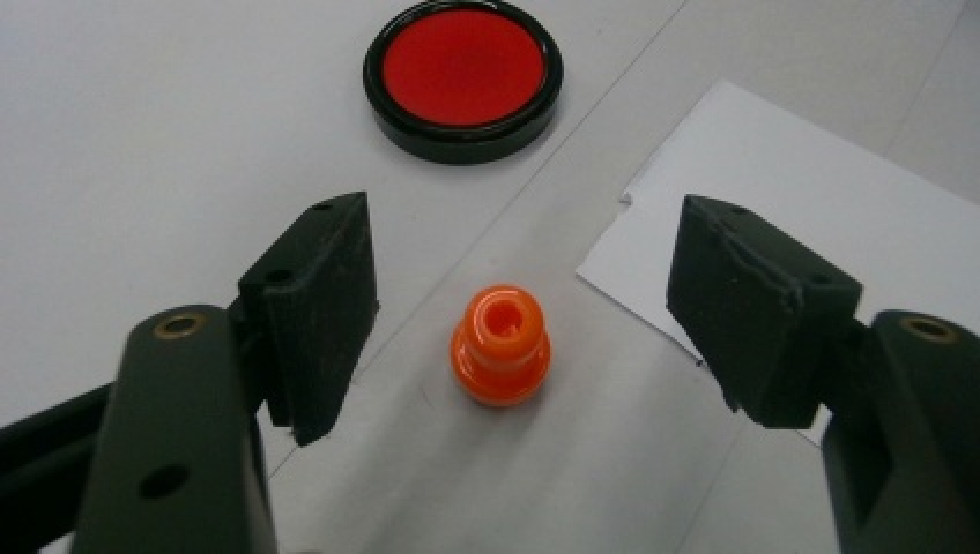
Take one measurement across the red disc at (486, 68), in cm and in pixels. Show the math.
Physical size: about 5.4 cm
Endpoints: (384, 68), (544, 68)
Size in the image = 544 - 384 = 160 px
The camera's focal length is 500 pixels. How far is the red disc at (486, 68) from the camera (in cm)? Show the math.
Depth = focal length * physical size / size in the image = 500 * 5.4 / 160 = 16.9 cm
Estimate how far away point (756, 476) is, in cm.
12.9
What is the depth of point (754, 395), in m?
0.082
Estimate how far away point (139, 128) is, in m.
0.173
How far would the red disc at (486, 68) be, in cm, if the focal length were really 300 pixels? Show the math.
Depth = focal length * physical size / size in the image = 300 * 5.4 / 160 = 10.1 cm
